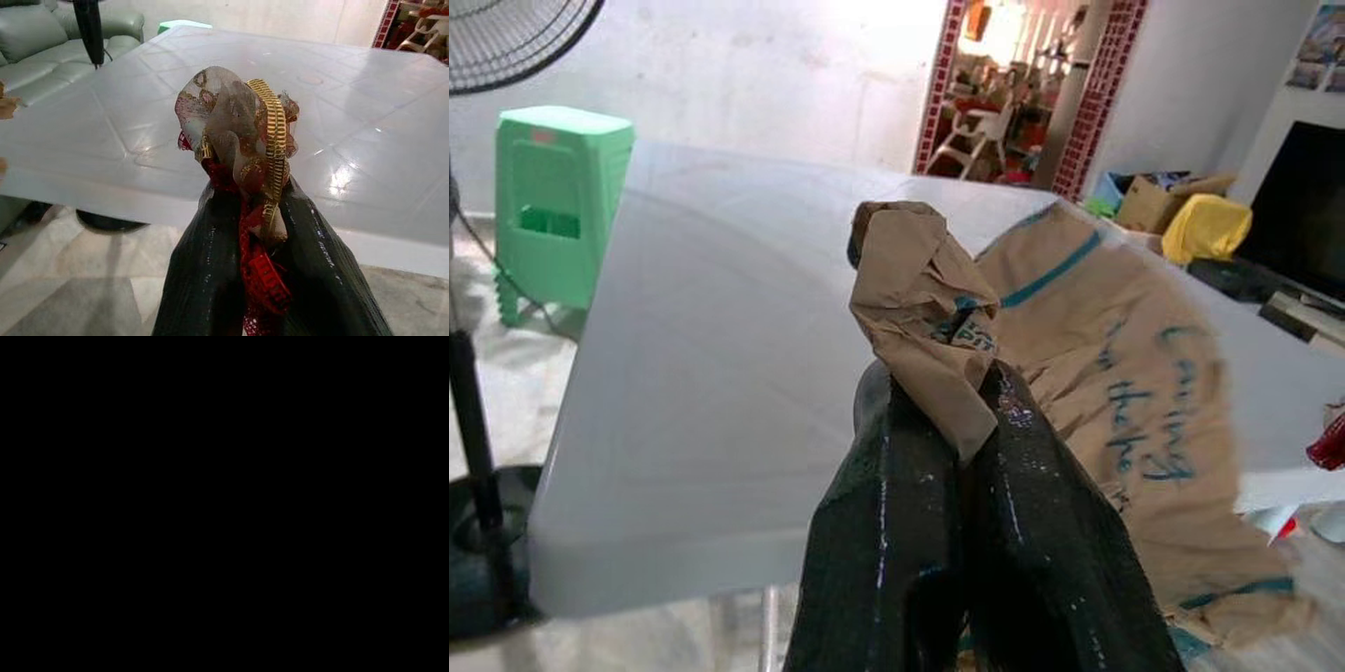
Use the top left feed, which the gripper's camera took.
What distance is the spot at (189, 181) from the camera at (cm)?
Estimated at 26.3 centimetres.
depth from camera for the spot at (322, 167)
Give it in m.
Close to 0.298 metres.
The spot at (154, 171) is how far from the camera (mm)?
Estimated at 273 millimetres.
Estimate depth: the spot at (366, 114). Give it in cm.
Approximately 43.1 centimetres.
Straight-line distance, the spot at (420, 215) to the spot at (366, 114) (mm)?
Best guess: 226 millimetres.
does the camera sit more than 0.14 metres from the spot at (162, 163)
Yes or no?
Yes
